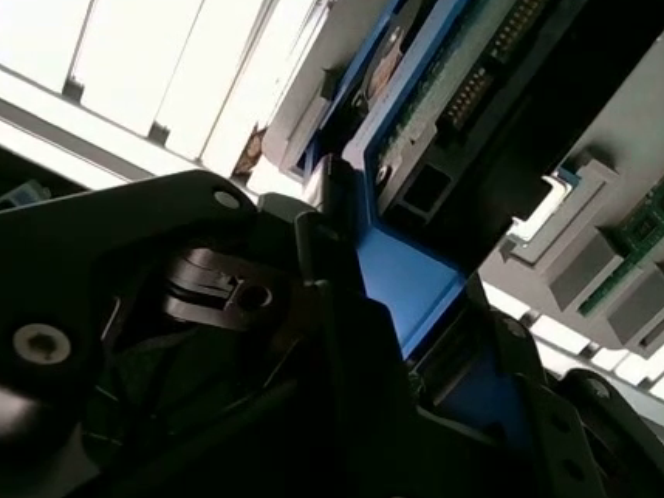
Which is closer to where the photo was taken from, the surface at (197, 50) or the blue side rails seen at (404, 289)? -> the blue side rails seen at (404, 289)
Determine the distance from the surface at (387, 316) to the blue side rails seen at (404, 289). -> 3.1 cm
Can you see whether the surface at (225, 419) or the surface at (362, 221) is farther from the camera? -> the surface at (362, 221)
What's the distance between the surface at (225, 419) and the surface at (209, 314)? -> 3.7 cm
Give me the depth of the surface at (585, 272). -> 27.2 cm
